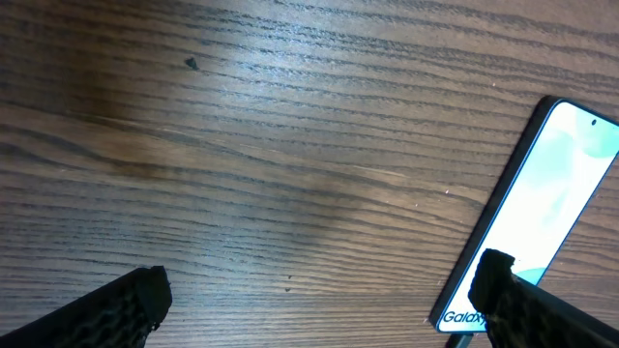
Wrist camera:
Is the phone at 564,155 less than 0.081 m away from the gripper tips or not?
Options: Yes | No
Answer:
No
